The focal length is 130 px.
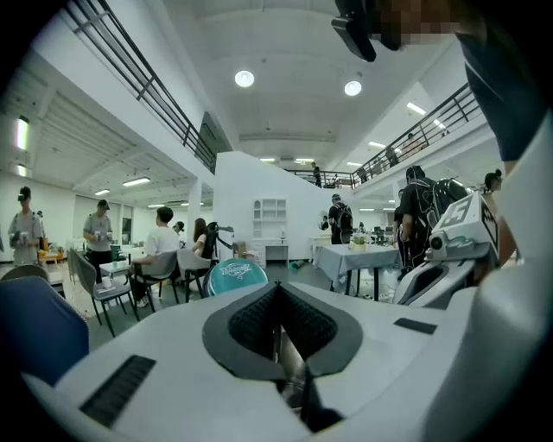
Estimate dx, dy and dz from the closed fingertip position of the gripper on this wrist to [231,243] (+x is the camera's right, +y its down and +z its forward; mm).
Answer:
(-1078, 513, 2792)

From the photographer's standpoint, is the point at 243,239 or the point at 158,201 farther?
the point at 158,201

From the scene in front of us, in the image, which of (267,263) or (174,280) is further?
(267,263)

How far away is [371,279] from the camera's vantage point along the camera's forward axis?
215.9cm

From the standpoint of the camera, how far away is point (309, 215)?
427.0 cm

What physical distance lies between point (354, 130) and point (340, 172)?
2384 millimetres

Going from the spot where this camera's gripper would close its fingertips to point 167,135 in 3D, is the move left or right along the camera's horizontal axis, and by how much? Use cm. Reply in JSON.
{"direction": "left", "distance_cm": 216.2}

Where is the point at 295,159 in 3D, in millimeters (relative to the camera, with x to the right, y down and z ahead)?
(1294, -4189, 8503)

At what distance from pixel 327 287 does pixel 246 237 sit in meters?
2.665

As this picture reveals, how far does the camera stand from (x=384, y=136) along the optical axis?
5210 mm

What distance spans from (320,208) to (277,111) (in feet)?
15.646

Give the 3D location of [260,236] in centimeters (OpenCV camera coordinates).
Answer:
(-52.1, 51.7, 400.7)

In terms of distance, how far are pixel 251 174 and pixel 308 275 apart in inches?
139.46

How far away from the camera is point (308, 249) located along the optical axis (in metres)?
4.103

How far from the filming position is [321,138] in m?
6.678

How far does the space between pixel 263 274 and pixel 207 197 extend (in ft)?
21.647

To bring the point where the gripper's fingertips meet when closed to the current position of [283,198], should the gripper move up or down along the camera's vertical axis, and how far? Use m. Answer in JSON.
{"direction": "up", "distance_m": 0.727}

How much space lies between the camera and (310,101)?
4.233 m

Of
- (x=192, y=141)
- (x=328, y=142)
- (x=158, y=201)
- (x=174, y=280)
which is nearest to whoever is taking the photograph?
(x=174, y=280)

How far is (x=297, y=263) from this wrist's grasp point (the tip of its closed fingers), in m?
3.775

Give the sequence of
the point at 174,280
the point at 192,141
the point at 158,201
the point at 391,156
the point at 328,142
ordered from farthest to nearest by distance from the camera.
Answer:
the point at 328,142 → the point at 158,201 → the point at 391,156 → the point at 192,141 → the point at 174,280

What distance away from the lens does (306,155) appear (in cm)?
847.3

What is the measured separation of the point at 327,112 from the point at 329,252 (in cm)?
637.5

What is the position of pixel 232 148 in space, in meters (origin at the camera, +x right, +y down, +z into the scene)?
(-2.325, -3.761, 6.144)

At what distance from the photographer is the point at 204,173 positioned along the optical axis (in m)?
3.536

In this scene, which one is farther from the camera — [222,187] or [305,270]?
[222,187]

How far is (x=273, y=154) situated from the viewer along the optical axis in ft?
27.763
